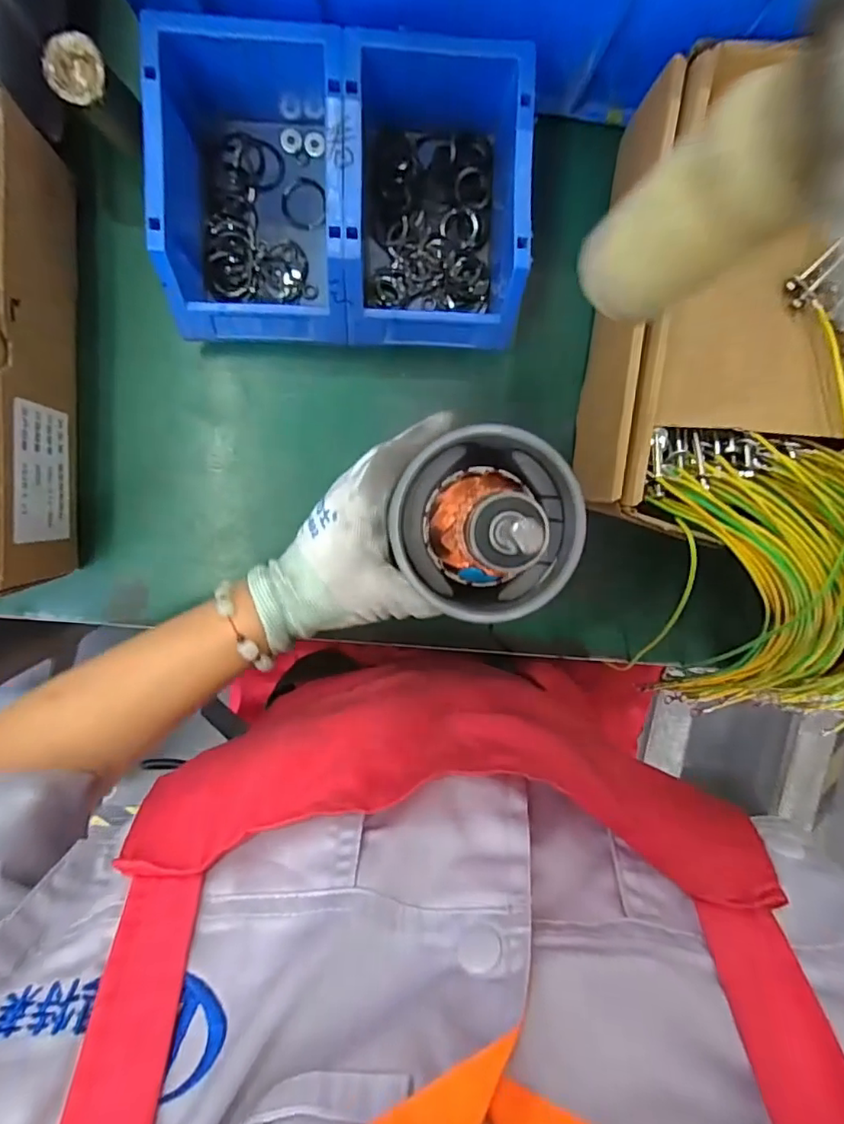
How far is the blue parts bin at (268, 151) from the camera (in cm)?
35.5
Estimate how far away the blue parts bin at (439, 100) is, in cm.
35.7
